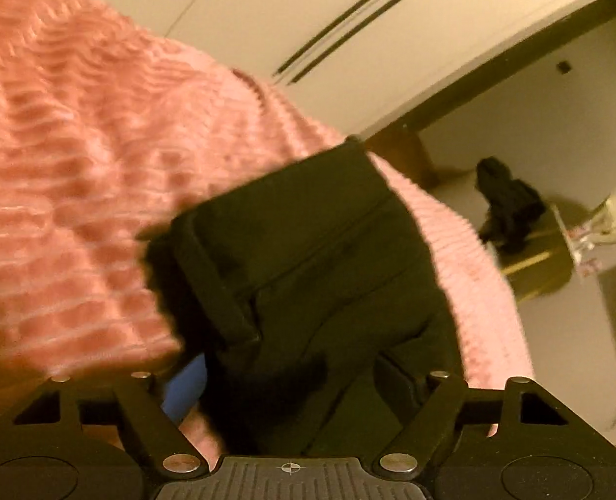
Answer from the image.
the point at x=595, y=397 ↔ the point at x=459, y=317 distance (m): 1.867
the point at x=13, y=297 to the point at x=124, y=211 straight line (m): 0.070
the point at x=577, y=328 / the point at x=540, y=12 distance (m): 1.602
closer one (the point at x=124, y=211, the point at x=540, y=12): point at x=124, y=211
